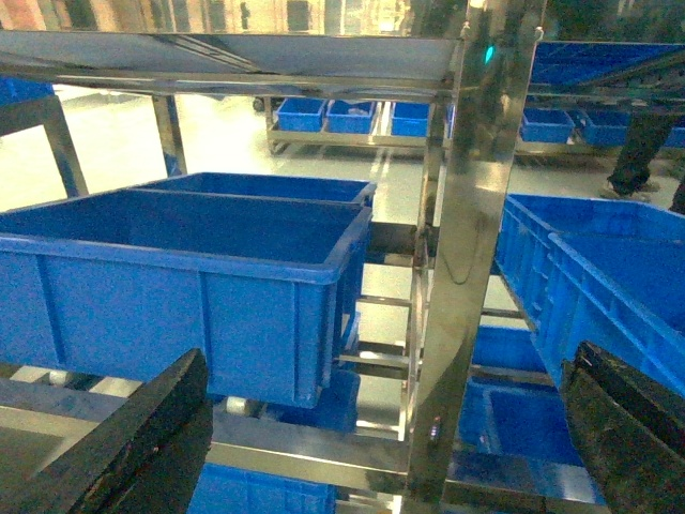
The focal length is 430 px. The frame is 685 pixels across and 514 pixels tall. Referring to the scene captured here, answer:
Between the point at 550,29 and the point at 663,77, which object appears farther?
the point at 663,77

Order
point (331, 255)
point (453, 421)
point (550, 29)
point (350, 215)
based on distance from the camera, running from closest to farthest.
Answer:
1. point (550, 29)
2. point (453, 421)
3. point (331, 255)
4. point (350, 215)

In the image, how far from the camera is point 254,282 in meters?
0.43

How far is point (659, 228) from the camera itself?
0.90 m

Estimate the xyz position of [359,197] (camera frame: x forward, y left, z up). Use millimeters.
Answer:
(821, -13, 133)

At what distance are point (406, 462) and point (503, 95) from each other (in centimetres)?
34.8

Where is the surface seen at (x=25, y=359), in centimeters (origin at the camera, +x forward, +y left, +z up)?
(53.1, 40.3, -11.3)

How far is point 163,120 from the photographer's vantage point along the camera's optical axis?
1.04m

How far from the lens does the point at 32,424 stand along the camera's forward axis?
0.49 meters

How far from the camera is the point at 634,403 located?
8.1 cm

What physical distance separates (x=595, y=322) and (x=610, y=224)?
0.68 meters

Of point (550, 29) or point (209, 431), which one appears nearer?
point (209, 431)

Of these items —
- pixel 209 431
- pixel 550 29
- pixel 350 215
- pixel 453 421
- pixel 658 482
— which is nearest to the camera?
pixel 658 482

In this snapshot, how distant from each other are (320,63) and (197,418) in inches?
16.62

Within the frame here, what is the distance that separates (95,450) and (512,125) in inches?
9.84

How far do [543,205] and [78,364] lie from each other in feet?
3.17

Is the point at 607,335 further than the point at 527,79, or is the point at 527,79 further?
the point at 607,335

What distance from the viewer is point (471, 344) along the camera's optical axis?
13.04 inches

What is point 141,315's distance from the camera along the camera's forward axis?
1.553ft

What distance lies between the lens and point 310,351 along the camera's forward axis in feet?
1.49

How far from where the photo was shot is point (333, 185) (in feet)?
3.46

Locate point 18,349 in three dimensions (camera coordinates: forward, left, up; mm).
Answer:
(528, 408, -100)
